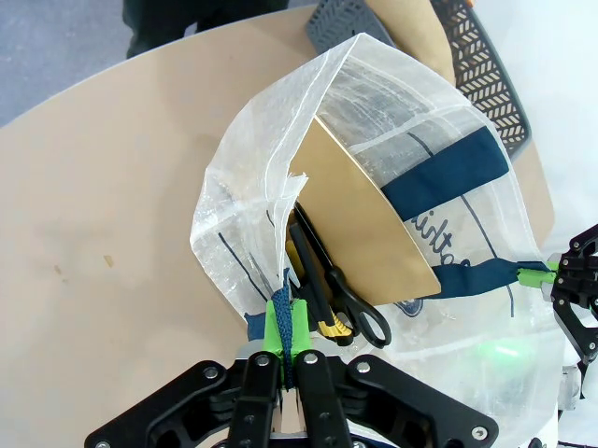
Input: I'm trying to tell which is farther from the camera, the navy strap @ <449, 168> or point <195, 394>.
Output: the navy strap @ <449, 168>
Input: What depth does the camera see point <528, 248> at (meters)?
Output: roughly 0.232 m
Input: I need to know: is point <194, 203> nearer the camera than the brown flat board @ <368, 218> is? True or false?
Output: false
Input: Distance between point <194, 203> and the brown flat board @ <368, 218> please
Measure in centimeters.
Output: roughly 18.4 cm
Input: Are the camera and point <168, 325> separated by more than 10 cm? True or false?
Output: true
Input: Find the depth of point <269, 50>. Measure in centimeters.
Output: roughly 38.8 cm
